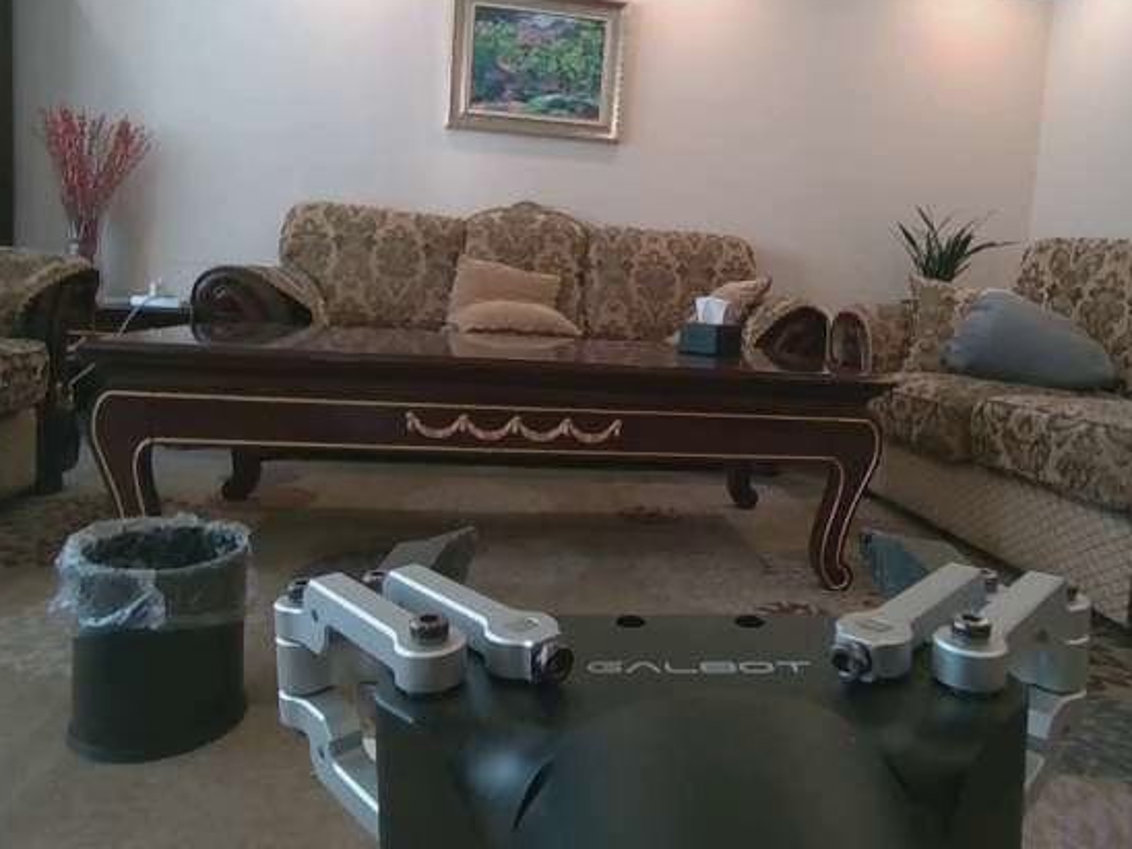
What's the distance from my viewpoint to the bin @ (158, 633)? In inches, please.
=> 42.1in
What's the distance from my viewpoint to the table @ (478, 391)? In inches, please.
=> 67.3in
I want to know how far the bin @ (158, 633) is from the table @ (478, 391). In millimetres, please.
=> 770mm
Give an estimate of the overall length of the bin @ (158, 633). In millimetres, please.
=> 352mm
